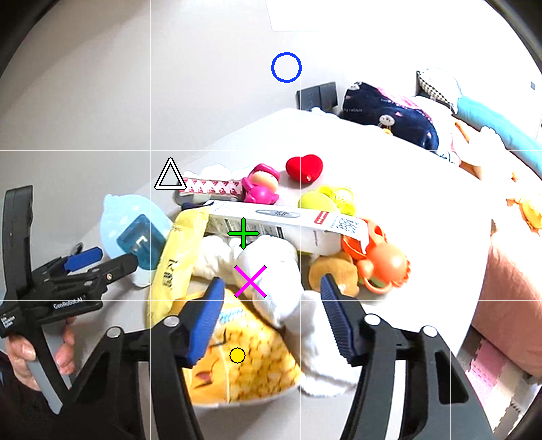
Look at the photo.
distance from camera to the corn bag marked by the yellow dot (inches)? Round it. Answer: 5 inches
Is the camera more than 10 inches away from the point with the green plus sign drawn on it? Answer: no
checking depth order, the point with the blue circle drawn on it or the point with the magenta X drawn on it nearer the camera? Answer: the point with the magenta X drawn on it
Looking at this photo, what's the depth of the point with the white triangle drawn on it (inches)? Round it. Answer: 14 inches
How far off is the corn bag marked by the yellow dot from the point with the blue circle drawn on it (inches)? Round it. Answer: 22 inches
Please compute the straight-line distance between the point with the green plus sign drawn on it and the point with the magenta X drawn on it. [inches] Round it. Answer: 3 inches
